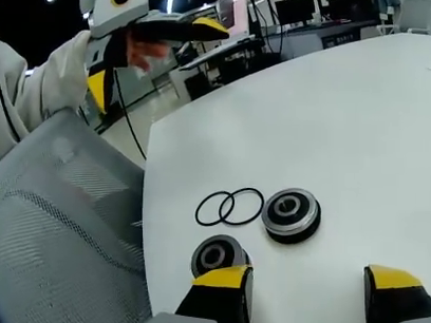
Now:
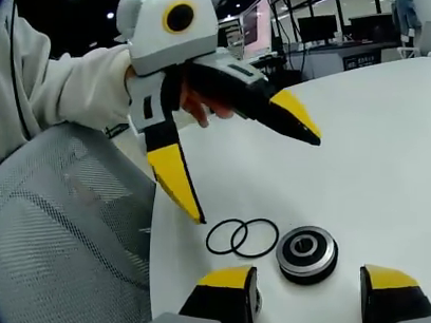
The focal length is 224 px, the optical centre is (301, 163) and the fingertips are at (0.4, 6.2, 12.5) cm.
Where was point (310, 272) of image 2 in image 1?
[294, 230]
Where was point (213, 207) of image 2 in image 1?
[200, 182]
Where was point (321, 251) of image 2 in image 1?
[304, 210]
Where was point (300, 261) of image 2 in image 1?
[284, 220]
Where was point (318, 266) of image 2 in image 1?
[302, 224]
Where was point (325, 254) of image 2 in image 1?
[308, 212]
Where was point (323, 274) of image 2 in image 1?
[307, 232]
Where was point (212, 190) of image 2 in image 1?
[197, 166]
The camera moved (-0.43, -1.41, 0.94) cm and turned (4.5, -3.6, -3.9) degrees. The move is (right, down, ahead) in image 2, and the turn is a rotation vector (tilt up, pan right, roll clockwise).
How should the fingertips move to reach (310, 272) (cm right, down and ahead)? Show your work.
Match in image 1: (294, 230)
Lens distortion: too large to triangulate
Depth by eye: about 13.1 cm
Right of the camera: about 0.5 cm
Down from the camera: about 7.0 cm
Offset = (right, down, depth) - fingertips = (0.5, 7.0, 13.1) - (0.4, 6.2, 12.5) = (0.1, 0.8, 0.6) cm
Between the fingers? maybe
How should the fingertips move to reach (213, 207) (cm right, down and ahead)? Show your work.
Match in image 1: (200, 182)
Lens distortion: too large to triangulate
Depth by eye: about 23.4 cm
Right of the camera: about -9.8 cm
Down from the camera: about 4.9 cm
Offset = (right, down, depth) - fingertips = (-9.8, 4.9, 23.4) - (0.4, 6.2, 12.5) = (-10.2, -1.3, 10.9) cm
Between the fingers? no
